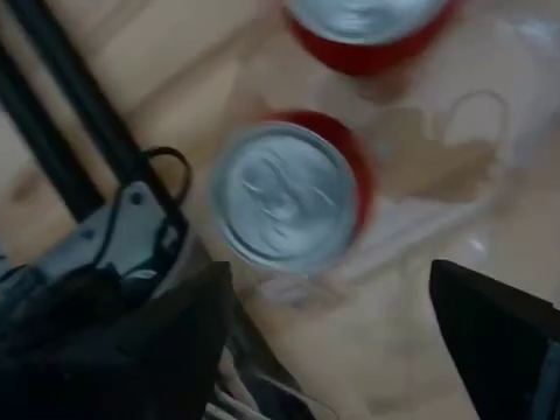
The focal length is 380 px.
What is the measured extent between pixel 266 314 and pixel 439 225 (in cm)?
14.2

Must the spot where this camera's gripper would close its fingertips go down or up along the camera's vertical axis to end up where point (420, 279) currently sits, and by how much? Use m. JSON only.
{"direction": "down", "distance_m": 0.028}

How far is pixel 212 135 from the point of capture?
0.27 metres

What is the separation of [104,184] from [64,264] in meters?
0.07

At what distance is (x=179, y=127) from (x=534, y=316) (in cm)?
25.2

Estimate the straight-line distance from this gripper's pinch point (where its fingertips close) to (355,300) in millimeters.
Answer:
173

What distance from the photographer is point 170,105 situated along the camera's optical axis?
0.27 meters

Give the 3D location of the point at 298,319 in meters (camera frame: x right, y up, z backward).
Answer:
(0.014, -0.083, -0.285)

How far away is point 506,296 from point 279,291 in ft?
0.71

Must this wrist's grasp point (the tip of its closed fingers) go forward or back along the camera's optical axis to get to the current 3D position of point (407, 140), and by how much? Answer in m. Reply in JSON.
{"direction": "forward", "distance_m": 0.130}

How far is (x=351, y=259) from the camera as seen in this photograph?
26.5 centimetres

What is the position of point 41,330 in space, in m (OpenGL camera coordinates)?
(-0.101, -0.051, -0.161)

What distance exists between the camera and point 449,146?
0.23 m

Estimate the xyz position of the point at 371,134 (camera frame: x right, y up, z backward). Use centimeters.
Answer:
(5.9, 4.9, -24.3)

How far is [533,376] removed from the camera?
0.06 metres

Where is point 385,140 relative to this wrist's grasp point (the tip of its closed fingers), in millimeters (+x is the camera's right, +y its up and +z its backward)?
(55, 65, -133)

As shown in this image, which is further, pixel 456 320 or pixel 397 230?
pixel 397 230

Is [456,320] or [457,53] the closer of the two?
[456,320]

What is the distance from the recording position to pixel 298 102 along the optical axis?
25.0cm

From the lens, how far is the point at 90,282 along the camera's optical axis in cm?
20.4

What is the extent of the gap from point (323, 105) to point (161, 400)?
21.3cm

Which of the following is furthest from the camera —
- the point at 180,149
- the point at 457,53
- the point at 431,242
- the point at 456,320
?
the point at 180,149

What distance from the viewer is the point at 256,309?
0.959ft

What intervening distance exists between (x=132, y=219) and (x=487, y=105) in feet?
0.82

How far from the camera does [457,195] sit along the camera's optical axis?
0.24m

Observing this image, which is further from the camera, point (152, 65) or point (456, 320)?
point (152, 65)

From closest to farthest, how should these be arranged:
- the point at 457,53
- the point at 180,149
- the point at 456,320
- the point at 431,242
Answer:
the point at 456,320 < the point at 457,53 < the point at 431,242 < the point at 180,149
